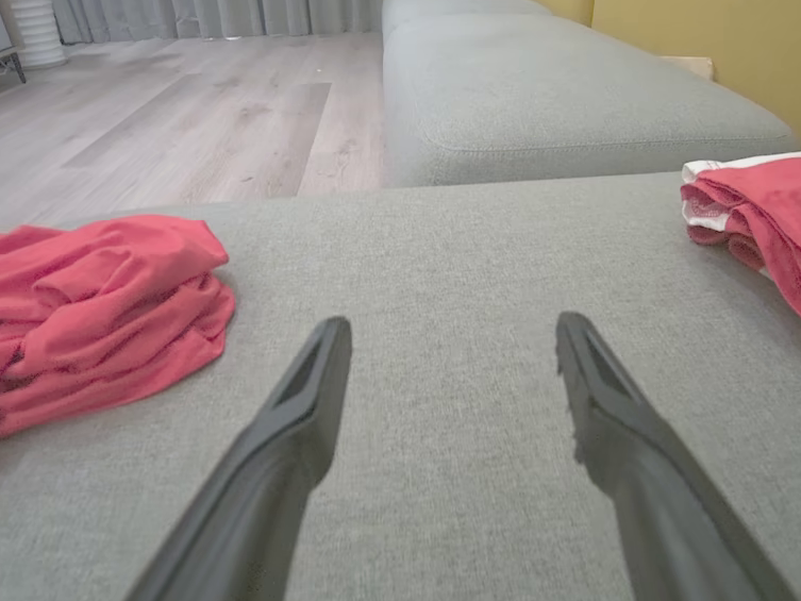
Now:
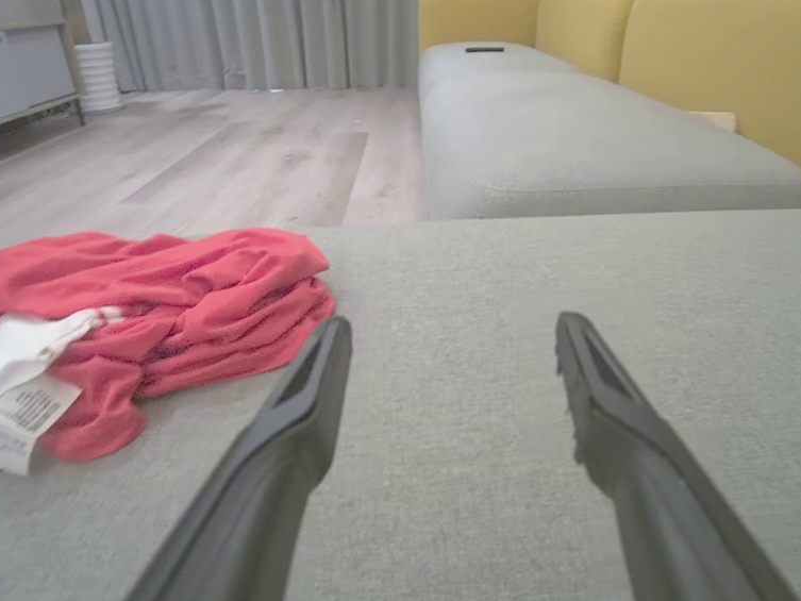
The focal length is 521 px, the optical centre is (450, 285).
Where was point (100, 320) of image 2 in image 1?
out of view
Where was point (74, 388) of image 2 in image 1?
out of view
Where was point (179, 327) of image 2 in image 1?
[22, 352]
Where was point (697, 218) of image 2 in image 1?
[665, 183]
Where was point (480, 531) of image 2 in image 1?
out of view
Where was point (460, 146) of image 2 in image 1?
[414, 99]
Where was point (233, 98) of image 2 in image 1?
[186, 47]
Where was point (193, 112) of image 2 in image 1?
[142, 64]
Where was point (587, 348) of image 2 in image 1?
on the gripper
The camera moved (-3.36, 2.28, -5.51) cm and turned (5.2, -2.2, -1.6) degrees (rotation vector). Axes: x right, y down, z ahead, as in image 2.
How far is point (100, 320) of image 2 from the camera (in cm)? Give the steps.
Same point in image 1: out of view, so can't triangulate
Estimated depth ≈ 27.9 cm
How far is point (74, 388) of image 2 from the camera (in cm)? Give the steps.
Same point in image 1: out of view, so can't triangulate
Estimated depth ≈ 25.5 cm
